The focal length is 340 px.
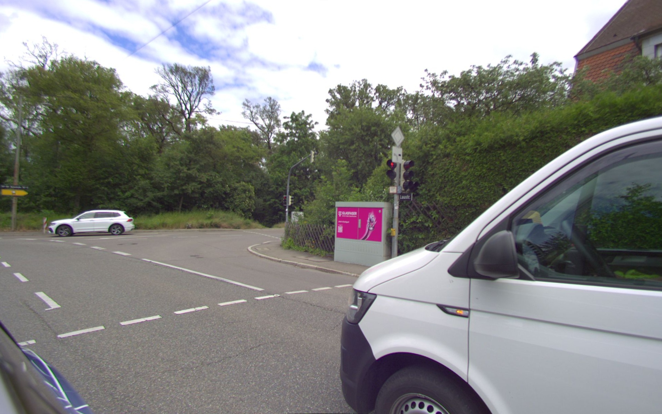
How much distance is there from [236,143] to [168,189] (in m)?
9.00

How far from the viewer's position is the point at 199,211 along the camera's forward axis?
32852mm

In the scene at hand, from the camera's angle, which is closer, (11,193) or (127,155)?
(11,193)

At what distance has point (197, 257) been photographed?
496 inches

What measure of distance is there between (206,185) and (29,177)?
13.7 meters

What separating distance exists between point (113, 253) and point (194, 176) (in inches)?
738

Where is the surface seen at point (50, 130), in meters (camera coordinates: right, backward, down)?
(-21.08, -26.37, -5.62)

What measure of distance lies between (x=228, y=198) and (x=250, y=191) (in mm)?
2198

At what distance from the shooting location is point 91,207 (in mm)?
30430

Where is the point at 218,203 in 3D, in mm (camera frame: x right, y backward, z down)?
(-10699, -34129, -211)

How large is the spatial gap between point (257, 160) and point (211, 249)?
2269cm

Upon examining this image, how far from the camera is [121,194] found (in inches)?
1221

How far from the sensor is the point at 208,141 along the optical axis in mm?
32451

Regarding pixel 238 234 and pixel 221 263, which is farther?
pixel 238 234

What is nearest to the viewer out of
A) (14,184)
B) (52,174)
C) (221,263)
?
(221,263)

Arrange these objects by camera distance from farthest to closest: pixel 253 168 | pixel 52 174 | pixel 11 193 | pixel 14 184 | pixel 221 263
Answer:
pixel 253 168, pixel 52 174, pixel 14 184, pixel 11 193, pixel 221 263

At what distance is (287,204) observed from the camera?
121 feet

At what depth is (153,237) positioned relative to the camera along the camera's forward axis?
71.3 feet

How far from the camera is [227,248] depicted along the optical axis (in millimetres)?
16513

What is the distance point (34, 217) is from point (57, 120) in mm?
7401

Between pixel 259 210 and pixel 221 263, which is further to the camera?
pixel 259 210

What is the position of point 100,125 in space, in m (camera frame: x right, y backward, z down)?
(-18.95, -28.94, -6.58)

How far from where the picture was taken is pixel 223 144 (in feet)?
110
